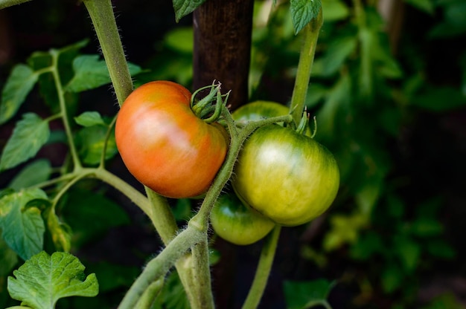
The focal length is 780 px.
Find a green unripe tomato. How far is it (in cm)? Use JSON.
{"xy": [286, 175], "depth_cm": 50.5}
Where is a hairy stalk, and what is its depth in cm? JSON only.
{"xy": [63, 110], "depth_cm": 64.1}
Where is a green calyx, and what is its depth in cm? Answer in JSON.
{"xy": [209, 103], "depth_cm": 48.9}
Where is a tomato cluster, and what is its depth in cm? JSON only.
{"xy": [202, 150], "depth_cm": 48.0}
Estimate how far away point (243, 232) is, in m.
0.567
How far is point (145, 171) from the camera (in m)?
0.480
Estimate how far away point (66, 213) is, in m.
0.733
